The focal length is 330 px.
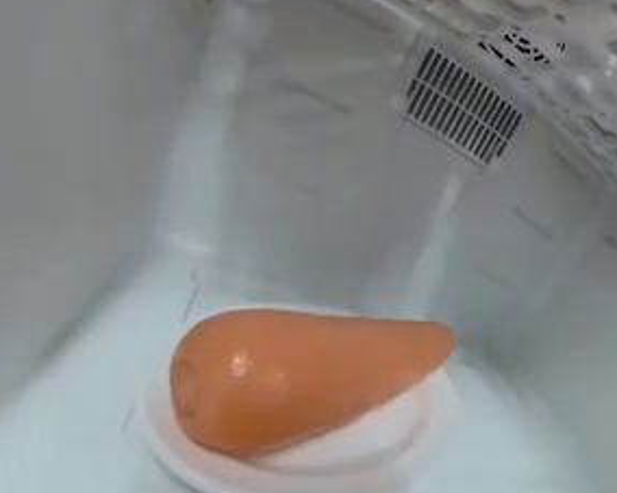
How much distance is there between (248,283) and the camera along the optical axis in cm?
23.2

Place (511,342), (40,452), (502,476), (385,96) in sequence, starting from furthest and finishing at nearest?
(511,342) > (385,96) > (502,476) > (40,452)

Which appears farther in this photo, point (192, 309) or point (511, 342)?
point (511, 342)

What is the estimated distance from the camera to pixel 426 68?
202mm

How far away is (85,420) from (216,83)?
0.18 meters

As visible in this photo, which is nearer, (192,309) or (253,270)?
(192,309)

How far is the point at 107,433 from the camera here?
0.08 metres

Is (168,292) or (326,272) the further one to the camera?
(326,272)

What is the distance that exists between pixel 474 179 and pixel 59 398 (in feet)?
0.88

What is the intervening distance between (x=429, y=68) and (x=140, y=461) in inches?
9.80

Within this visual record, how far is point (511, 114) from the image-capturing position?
21.4 centimetres

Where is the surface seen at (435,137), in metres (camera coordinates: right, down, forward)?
(0.083, -0.076, 0.219)

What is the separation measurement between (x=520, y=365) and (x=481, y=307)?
0.07m

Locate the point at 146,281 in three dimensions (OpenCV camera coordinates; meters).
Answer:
(-0.091, 0.016, 0.178)

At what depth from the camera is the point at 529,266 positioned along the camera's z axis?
0.26 metres

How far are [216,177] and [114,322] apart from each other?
0.11m

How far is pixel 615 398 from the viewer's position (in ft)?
0.56

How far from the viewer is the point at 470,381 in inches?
8.30

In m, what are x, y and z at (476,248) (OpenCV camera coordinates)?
(0.134, -0.004, 0.251)

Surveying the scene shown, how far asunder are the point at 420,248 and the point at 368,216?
5.0 centimetres

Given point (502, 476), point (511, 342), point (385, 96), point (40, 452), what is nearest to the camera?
point (40, 452)

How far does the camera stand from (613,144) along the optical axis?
17.7 centimetres

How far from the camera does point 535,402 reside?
0.713 ft
